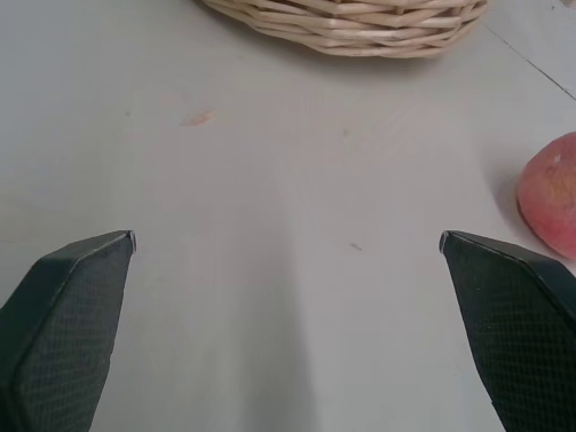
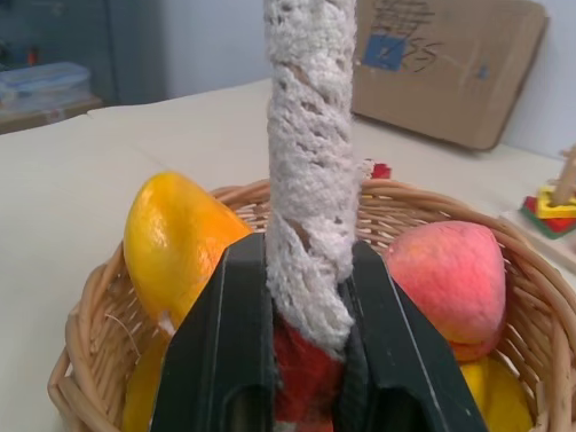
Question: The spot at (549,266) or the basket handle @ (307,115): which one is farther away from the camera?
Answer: the spot at (549,266)

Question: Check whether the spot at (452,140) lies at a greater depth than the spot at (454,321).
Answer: yep

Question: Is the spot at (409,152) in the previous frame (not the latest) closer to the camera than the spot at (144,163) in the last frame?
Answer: yep

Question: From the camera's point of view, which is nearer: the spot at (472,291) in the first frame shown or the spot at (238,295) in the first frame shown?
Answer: the spot at (472,291) in the first frame shown

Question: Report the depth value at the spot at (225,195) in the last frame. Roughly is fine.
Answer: 252mm

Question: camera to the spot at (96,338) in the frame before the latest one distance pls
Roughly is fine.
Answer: 78mm

